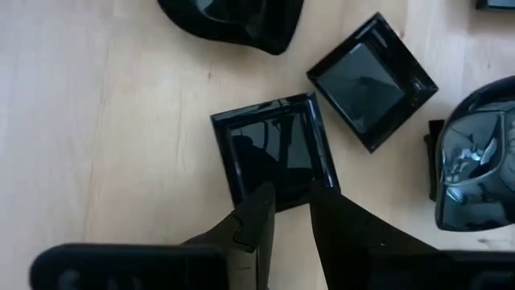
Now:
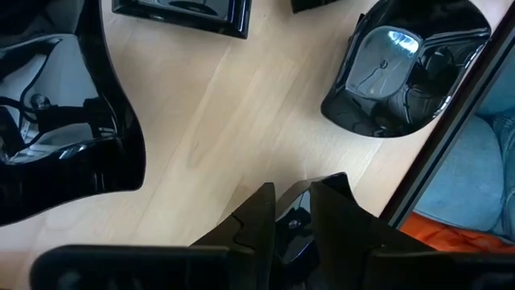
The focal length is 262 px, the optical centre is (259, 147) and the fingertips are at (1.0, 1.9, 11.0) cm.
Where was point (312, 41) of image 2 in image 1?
[393, 156]
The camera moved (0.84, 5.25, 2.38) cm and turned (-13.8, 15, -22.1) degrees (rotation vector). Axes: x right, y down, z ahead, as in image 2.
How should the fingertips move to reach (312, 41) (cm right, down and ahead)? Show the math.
Match in image 1: (393, 156)
Lens distortion: small
Corrected for the turn = (393, 156) rotated by (13.8, -15, 22.1) degrees = (316, 129)
Shift in y = 129 - 41 = 88 px
Pixels from centre = 129 - 147 = -18 px
Depth = (focal length · move down - pixels from centre · move ahead) / shift = (262 · 5.25 - (-18) · 2.38) / 88 = (1375.5 - (-42.84)) / 88 = 1418.34 / 88 = 16.1 cm
Right of the camera = (x - centre x) · depth / focal length = (312 - 259) · 16.1 / 262 = 3.3 cm
Down from the camera = (y - centre y) · depth / focal length = (41 - 147) · 16.1 / 262 = -6.5 cm
Offset = (right, down, depth) - fingertips = (3.3, -6.5, 16.1) - (1.0, 1.9, 11.0) = (2.3, -8.4, 5.1) cm
Would closing now pinch that exact spot? no
